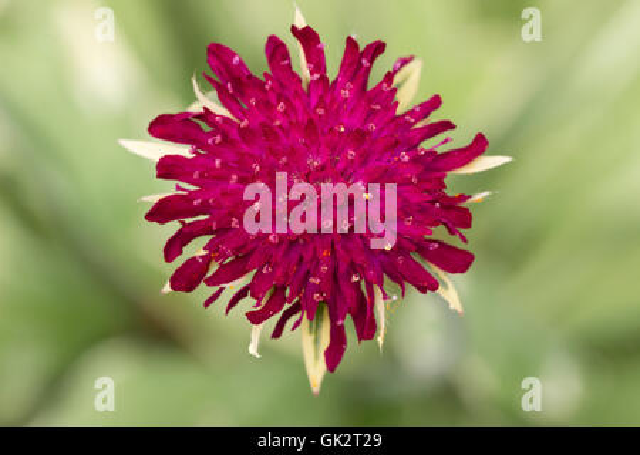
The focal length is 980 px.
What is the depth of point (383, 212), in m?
0.08
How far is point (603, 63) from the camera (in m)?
0.11
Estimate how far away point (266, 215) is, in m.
0.08
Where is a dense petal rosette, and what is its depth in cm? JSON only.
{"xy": [312, 157], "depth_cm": 8.1}
